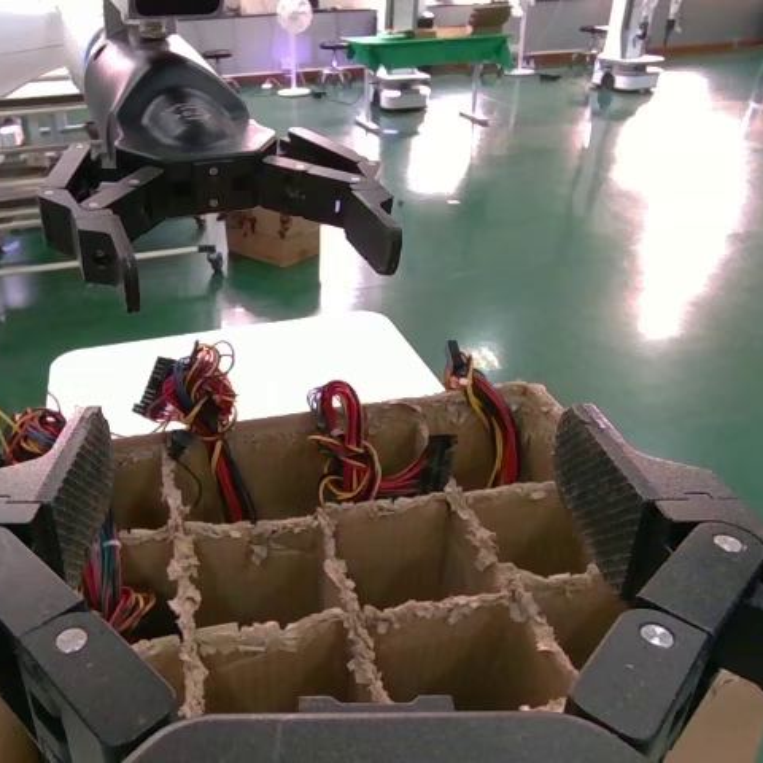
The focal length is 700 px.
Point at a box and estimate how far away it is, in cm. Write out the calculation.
Pixel: (272, 237)
Edge pixels: (228, 227), (319, 249)
Span in the image = √((319 - 228)² + (249 - 227)²) = 94 px
Physical span ≈ 47.4 cm
Depth = focal length × physical span / span in the image = 700 × 47.4 / 94 = 353.0 cm
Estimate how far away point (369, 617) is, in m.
0.388
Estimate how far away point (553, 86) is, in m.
6.669
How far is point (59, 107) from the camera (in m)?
2.822
